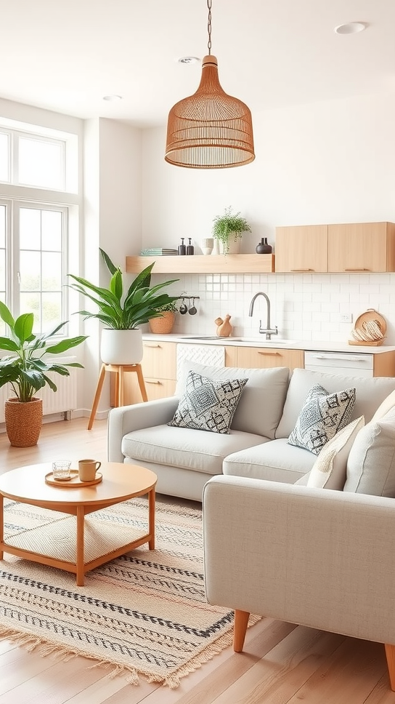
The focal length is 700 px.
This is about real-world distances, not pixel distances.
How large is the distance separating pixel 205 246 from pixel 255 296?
747mm

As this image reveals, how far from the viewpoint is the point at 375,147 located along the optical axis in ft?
20.0

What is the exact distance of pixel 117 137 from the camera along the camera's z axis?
7.29 meters

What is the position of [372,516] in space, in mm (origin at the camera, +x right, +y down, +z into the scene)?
(561, 524, 2254)

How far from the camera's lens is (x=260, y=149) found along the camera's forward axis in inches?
267

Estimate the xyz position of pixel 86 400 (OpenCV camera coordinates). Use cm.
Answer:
(-117, 51, 737)

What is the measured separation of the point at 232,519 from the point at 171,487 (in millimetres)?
1782

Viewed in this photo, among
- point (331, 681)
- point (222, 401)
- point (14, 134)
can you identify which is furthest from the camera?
point (14, 134)

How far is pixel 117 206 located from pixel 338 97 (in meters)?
2.48

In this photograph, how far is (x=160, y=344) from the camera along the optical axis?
6863 millimetres

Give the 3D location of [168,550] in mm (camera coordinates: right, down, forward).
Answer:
(-147, 1015, 3600)

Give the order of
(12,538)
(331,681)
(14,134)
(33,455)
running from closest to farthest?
(331,681) → (12,538) → (33,455) → (14,134)

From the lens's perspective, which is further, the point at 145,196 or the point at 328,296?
the point at 145,196

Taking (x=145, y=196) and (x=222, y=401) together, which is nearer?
(x=222, y=401)

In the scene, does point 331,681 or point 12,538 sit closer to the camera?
point 331,681

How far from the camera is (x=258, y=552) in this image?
246 cm

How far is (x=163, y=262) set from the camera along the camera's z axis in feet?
23.6

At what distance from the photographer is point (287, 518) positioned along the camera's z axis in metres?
2.40

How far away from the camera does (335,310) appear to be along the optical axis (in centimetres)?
643

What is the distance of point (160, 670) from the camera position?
247 cm

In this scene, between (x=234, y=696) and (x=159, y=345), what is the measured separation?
15.6 feet

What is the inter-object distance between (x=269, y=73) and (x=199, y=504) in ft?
11.0

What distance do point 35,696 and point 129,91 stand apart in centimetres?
504
